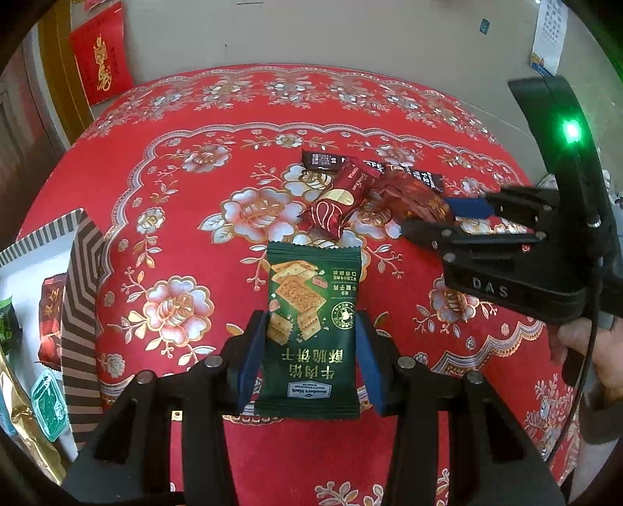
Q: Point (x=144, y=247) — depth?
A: 14.7 cm
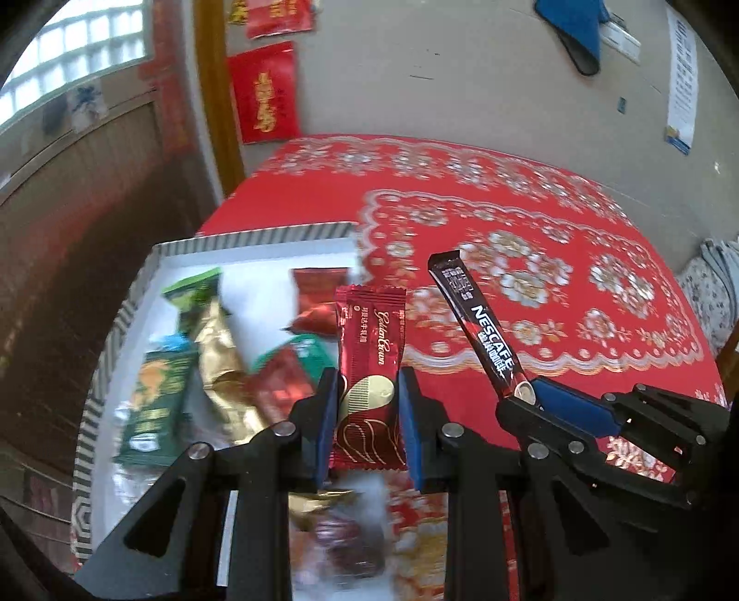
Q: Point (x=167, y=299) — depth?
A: 20.7 cm
